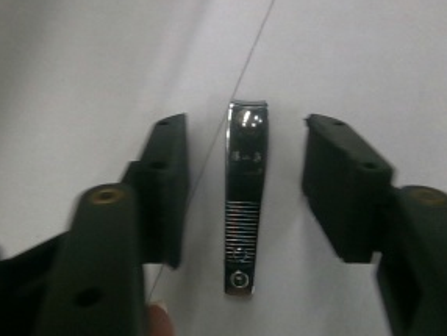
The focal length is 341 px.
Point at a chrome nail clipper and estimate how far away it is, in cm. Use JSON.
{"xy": [246, 197], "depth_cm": 10.1}
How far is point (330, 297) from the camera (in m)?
0.105
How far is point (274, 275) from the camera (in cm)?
10.5
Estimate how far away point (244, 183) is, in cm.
10.1
